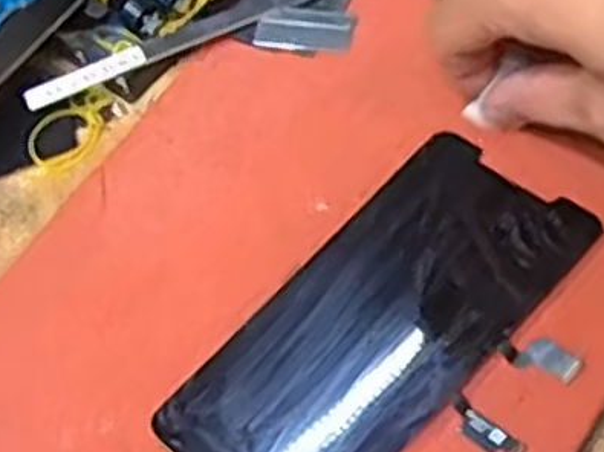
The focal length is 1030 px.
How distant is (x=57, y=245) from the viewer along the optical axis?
377 millimetres

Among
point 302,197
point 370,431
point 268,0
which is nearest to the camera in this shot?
point 370,431

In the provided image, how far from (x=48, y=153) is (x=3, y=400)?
0.104m

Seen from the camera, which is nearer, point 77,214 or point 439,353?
point 439,353

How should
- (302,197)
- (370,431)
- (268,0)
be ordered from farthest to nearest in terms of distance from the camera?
(268,0) > (302,197) > (370,431)

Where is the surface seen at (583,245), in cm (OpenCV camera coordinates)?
(9.3, 0.6, 34.5)

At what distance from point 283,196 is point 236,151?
2.8cm

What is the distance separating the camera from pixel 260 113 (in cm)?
39.3

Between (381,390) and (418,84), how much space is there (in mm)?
123

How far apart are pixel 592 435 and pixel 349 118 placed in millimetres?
144

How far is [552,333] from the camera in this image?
329 millimetres

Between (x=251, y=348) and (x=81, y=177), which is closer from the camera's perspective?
(x=251, y=348)

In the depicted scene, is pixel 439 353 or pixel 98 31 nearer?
pixel 439 353

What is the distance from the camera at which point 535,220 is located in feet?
1.148

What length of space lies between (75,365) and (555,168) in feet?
0.586

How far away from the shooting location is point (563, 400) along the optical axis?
318 mm

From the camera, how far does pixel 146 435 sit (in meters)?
0.331

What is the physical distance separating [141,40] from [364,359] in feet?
0.546

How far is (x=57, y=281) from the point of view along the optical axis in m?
0.369

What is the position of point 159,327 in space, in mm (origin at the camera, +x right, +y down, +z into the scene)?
(-49, 35, 351)

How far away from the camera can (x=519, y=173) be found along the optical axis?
1.187ft

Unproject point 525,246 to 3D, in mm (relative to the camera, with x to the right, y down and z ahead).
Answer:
(74, 7, 345)

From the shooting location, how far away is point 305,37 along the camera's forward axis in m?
0.406
